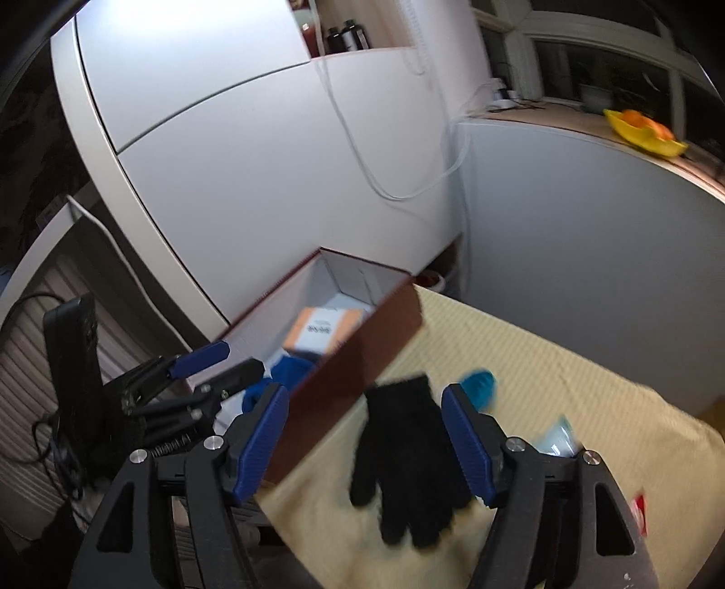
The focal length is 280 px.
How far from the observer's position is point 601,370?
254mm

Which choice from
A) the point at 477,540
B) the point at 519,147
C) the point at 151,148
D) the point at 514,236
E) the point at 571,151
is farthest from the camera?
the point at 514,236

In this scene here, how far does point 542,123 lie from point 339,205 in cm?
47.3

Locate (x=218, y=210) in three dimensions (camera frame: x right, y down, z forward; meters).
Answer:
(-0.192, -0.134, 0.314)

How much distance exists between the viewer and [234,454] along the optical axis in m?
0.069

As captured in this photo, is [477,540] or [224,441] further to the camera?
[477,540]

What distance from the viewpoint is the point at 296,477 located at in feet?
0.952

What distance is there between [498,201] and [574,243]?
21.0cm

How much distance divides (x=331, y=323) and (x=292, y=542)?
11.54 inches

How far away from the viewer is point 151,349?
41.2 cm

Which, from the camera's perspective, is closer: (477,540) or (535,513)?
(535,513)

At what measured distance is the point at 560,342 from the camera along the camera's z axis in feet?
2.229

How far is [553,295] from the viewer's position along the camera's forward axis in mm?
618

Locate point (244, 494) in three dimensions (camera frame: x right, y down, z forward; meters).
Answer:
(-0.034, 0.051, 0.062)

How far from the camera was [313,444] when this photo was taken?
0.311 metres

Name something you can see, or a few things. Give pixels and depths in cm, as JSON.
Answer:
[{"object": "straw-coloured woven mat", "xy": [521, 362], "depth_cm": 30.7}, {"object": "black knit glove", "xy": [403, 453], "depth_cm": 26.7}]

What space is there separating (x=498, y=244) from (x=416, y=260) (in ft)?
0.793

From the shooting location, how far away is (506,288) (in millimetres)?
741
